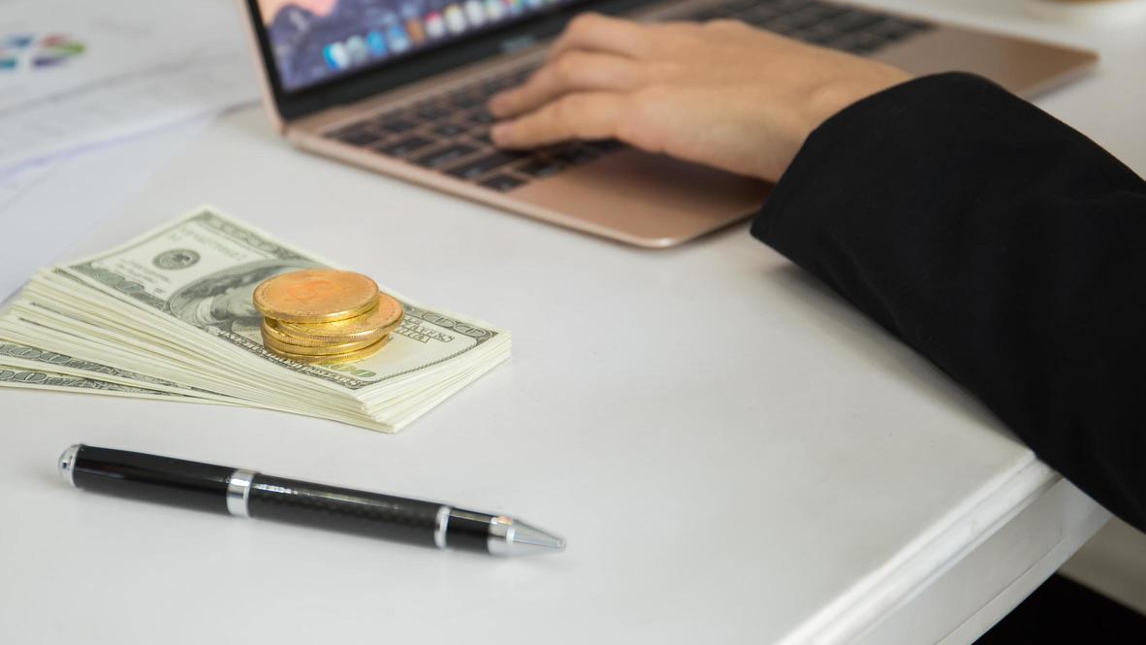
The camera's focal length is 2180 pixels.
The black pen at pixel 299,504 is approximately 11 mm in width.
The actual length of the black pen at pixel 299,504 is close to 138 mm.
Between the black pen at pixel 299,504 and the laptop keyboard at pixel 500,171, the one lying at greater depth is the laptop keyboard.
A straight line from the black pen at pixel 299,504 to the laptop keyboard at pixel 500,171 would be 221 mm long.
